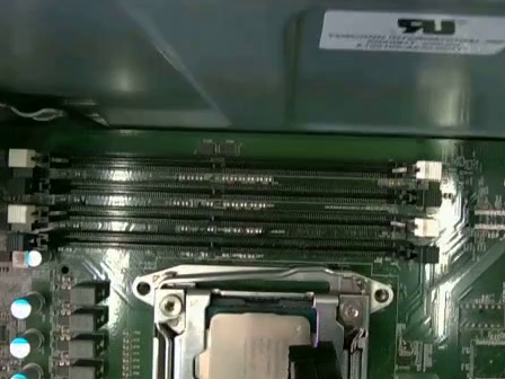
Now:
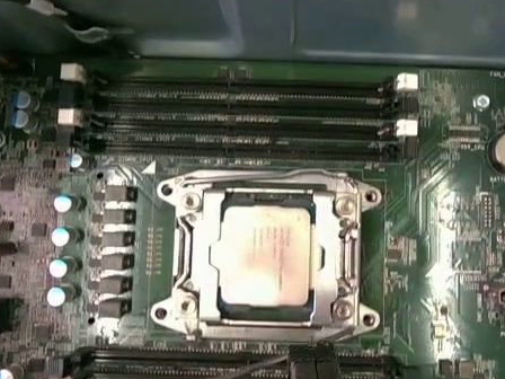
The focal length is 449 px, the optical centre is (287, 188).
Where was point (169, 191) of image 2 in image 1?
[146, 288]
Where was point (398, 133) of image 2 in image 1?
[416, 233]
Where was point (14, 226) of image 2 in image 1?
out of view
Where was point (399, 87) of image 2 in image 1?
[418, 177]
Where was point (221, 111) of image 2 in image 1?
[205, 195]
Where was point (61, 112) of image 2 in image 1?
[11, 208]
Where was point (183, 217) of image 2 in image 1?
[162, 323]
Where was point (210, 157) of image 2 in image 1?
[193, 248]
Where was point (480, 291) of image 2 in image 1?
out of view
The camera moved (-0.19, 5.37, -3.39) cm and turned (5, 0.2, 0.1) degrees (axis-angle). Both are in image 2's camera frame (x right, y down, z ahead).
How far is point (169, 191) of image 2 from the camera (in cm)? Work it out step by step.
Match in image 1: (146, 288)
Lens distortion: small
Without the rotation = (146, 288) rotated by (-5, -0.2, -0.1) degrees = (141, 330)
Shift in y = 330 - 191 = 139 px
Pixels from centre = 330 - 188 = 142 px
Depth = (focal length * move down - pixels from centre * move ahead) / shift = (449 * 5.37 - 142 * (-3.39)) / 139 = (2411.13 - (-481.38)) / 139 = 2892.51 / 139 = 20.8 cm
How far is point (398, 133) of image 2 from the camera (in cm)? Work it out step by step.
Match in image 1: (416, 233)
Lens distortion: small
Without the rotation = (416, 233) rotated by (-5, -0.2, -0.1) degrees = (416, 273)
Shift in y = 273 - 133 = 140 px
Pixels from centre = 273 - 188 = 85 px
Depth = (focal length * move down - pixels from centre * move ahead) / shift = (449 * 5.37 - 85 * (-3.39)) / 140 = (2411.13 - (-288.15)) / 140 = 2699.28 / 140 = 19.3 cm
